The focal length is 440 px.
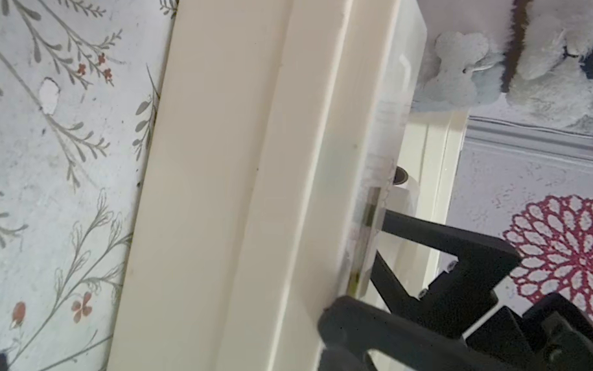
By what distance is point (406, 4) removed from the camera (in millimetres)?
167

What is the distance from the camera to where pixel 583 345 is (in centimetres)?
20.5

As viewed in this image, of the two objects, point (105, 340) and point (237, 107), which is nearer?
point (237, 107)

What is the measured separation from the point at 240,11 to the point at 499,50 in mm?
262

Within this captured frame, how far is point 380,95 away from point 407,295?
4.17 inches

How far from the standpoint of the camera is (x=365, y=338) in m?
0.160

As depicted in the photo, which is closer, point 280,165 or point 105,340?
point 280,165

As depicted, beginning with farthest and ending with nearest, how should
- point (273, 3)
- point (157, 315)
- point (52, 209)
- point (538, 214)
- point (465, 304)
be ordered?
1. point (538, 214)
2. point (465, 304)
3. point (157, 315)
4. point (273, 3)
5. point (52, 209)

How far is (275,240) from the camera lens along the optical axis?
0.555ft

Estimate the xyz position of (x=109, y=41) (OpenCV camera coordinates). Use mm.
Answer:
(-70, -51, 149)

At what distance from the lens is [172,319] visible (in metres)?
0.186

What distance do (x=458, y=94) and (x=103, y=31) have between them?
1.005 feet

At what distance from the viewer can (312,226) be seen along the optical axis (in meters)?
0.166

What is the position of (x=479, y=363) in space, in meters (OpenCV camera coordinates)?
(0.050, 0.048, 0.155)

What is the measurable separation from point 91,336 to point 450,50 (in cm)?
31.8

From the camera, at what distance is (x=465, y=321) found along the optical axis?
23.4cm

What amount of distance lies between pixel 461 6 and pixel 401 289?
241 mm

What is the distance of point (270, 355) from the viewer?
0.170 m

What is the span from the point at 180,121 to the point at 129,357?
102 millimetres

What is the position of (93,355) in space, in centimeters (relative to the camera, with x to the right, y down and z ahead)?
(-9.2, 7.2, 18.9)

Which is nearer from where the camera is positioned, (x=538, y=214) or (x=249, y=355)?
(x=249, y=355)

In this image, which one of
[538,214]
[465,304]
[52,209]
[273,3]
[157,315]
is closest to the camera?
[52,209]

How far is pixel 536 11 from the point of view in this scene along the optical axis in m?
0.359
